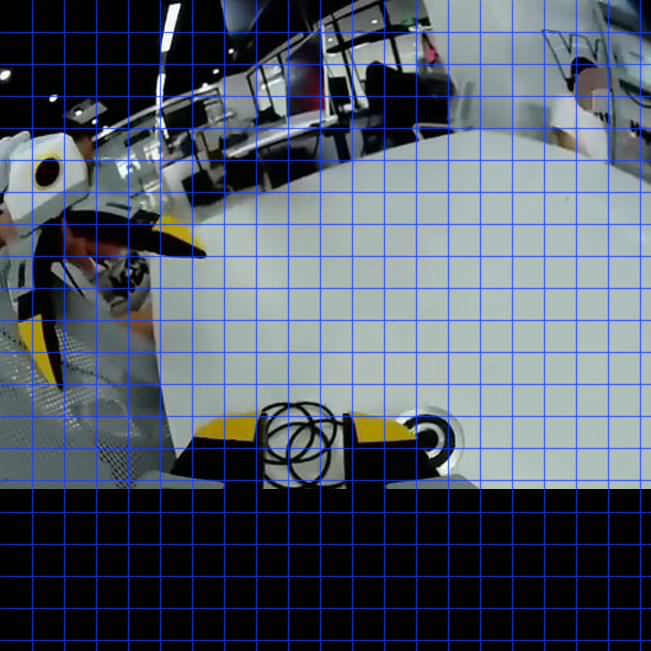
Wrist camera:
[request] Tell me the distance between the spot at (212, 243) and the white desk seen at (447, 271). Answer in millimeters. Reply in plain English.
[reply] Taking depth into account, the spot at (212, 243) and the white desk seen at (447, 271) are 325 mm apart.
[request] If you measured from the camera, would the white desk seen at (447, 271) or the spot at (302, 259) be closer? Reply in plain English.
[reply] Between the white desk seen at (447, 271) and the spot at (302, 259), the one more in the foreground is the white desk seen at (447, 271).
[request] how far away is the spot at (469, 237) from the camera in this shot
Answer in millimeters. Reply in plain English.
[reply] Looking through the camera, the spot at (469, 237) is about 271 mm away.
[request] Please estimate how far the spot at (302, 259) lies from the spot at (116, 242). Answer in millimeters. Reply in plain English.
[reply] The distance from the spot at (302, 259) to the spot at (116, 242) is 190 mm.
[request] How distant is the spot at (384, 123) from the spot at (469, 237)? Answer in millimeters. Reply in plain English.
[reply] Straight-line distance, the spot at (469, 237) to the spot at (384, 123): 1666 mm.
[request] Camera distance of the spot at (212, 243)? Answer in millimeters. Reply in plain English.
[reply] The spot at (212, 243) appears at a camera distance of 394 mm.
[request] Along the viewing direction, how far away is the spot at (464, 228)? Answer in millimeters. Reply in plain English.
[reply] Along the camera's viewing axis, the spot at (464, 228) is 289 mm out.
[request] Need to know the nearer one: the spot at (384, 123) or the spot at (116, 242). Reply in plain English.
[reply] Measured from the camera, the closer of the spot at (384, 123) and the spot at (116, 242) is the spot at (116, 242).
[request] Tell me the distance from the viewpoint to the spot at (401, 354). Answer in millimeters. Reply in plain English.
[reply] The camera sees the spot at (401, 354) at a depth of 171 mm.
